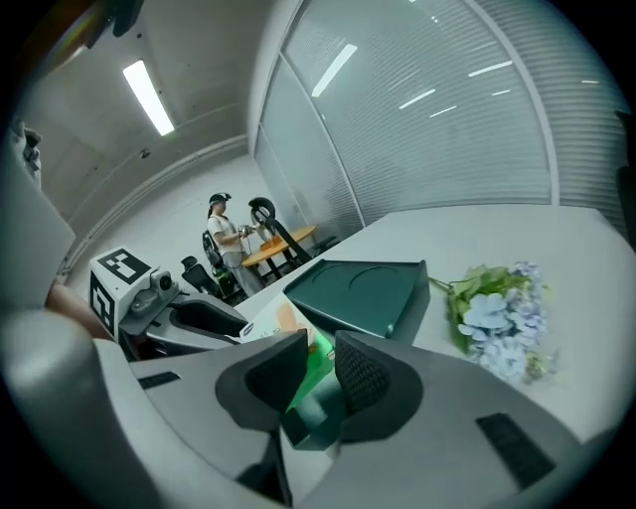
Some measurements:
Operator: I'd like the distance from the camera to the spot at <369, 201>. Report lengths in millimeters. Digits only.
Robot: 1012
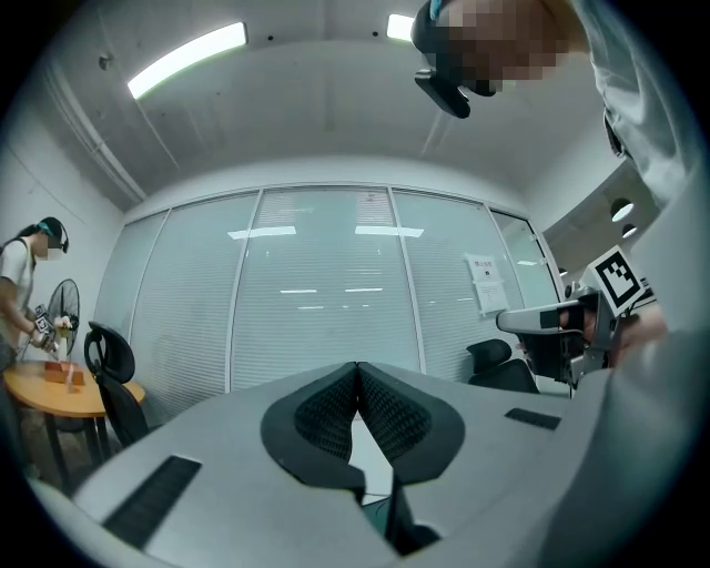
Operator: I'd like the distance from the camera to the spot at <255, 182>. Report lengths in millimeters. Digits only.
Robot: 1287
